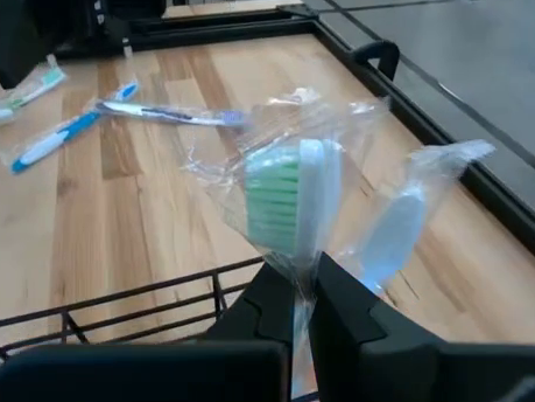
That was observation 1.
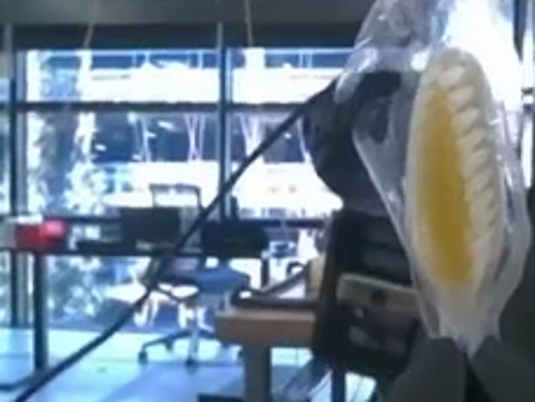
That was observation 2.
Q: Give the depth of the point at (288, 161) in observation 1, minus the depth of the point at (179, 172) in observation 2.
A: -180.8 inches
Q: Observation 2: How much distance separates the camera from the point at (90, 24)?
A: 192.5 inches
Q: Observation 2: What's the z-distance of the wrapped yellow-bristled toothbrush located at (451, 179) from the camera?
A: 4.2 inches
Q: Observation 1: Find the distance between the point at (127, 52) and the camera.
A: 22.4 inches
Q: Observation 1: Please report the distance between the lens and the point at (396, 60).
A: 22.9 inches
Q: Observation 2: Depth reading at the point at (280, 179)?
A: 173.3 inches
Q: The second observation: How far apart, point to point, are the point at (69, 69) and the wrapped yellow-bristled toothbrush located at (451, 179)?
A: 197.2 inches
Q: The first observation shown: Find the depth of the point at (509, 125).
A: 82.8 inches
